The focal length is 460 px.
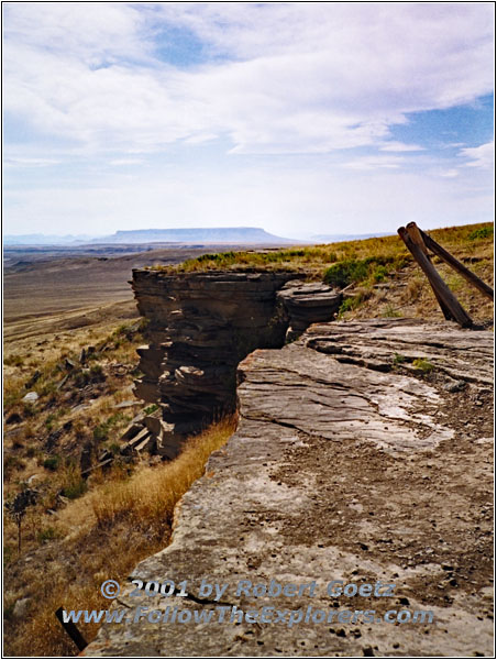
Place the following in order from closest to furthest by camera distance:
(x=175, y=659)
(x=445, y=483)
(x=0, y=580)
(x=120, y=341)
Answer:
(x=175, y=659) → (x=445, y=483) → (x=0, y=580) → (x=120, y=341)

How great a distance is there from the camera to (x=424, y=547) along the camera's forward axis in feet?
9.71

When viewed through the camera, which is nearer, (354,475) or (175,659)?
(175,659)

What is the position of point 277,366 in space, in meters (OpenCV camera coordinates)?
(0.43, 0.54, 6.79)

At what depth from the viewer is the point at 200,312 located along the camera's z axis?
612 inches

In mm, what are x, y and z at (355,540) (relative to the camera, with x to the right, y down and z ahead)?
(710, 1394, 3070)

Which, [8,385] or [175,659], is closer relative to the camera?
[175,659]

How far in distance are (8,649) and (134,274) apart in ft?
41.7

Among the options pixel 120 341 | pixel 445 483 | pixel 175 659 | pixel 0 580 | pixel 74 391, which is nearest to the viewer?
pixel 175 659

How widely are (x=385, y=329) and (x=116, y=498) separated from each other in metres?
6.89

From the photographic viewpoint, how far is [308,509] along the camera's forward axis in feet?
11.3

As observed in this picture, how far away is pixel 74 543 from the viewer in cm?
1001

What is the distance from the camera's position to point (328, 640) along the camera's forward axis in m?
2.35

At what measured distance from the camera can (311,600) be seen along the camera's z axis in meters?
2.62

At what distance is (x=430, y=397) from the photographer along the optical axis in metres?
5.27

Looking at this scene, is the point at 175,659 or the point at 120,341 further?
the point at 120,341

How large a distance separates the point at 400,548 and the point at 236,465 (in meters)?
1.66

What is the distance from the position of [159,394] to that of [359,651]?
1580 centimetres

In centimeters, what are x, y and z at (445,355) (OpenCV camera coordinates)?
(262, 34, 616)

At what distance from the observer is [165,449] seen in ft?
49.6

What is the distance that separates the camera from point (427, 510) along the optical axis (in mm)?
3330

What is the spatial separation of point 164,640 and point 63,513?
11.8 meters

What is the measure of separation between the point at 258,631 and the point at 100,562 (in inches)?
295
